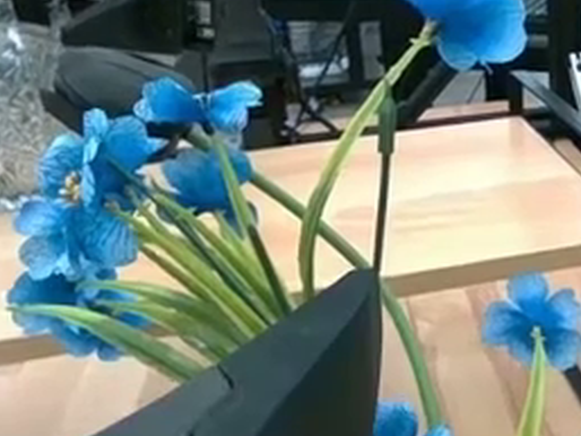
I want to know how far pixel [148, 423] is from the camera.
About 7.0cm
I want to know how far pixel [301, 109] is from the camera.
About 89.8cm
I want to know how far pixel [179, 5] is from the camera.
About 49.3cm
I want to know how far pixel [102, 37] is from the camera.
About 46.0cm
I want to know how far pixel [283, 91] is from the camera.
About 86.9cm
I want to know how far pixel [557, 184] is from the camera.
About 39.3cm
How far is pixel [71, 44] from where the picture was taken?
About 44.5cm
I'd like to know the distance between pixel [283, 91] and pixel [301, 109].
About 4.0cm
